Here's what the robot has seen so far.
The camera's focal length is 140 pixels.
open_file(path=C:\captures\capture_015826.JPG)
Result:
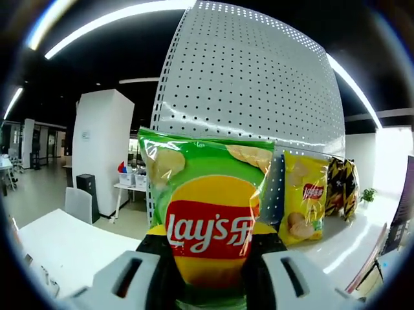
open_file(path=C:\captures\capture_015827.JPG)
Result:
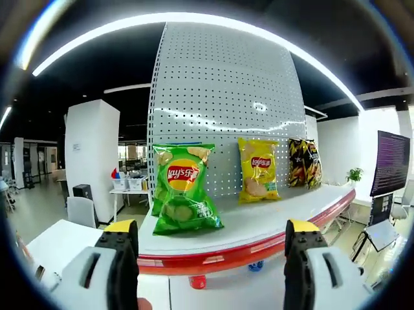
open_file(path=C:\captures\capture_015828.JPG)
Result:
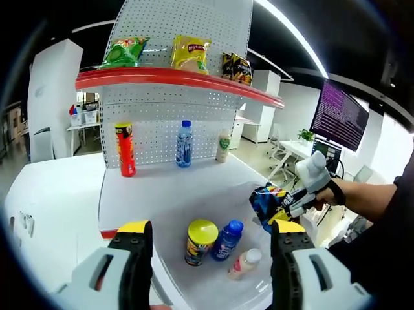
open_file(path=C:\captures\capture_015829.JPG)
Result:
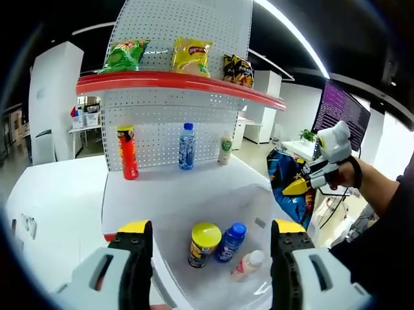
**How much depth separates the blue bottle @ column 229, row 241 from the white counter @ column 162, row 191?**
15.1 centimeters.

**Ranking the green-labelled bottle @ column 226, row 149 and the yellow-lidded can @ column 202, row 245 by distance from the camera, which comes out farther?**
The green-labelled bottle.

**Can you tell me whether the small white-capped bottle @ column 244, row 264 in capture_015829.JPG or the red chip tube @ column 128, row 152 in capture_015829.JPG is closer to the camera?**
The small white-capped bottle.

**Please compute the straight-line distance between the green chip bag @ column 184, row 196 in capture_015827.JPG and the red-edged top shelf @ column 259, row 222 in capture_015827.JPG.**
16.0 centimeters.

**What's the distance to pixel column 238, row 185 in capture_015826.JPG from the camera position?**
7.0 centimeters.

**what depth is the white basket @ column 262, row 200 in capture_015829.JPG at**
45.4 centimeters.

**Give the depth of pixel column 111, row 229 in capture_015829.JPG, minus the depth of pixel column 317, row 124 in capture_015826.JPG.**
-7.3 centimeters.

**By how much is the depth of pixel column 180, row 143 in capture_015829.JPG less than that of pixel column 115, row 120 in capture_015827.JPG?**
208.8 centimeters.

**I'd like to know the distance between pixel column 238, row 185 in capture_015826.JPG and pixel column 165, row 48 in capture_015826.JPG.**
258.8 centimeters.

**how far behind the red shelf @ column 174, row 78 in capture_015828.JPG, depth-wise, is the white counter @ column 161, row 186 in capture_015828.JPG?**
20.9 centimeters.

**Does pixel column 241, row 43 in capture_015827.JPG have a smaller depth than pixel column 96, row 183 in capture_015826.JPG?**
Yes.

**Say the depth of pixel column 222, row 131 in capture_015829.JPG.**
74.9 centimeters.

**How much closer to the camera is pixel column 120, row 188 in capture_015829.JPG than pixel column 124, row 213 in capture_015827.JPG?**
215.7 centimeters.

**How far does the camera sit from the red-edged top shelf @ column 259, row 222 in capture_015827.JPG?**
24.0 centimeters.

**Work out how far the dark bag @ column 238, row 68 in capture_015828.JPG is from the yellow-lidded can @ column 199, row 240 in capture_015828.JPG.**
65.9 centimeters.

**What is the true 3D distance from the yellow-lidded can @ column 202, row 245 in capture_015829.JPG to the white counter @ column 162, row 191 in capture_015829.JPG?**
27.0 centimeters.

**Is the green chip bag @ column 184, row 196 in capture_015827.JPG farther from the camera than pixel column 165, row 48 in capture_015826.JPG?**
No.

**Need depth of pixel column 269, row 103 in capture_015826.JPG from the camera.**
30.7 centimeters.

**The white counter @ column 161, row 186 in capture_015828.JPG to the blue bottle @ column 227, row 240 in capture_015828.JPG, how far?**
29.4 centimeters.

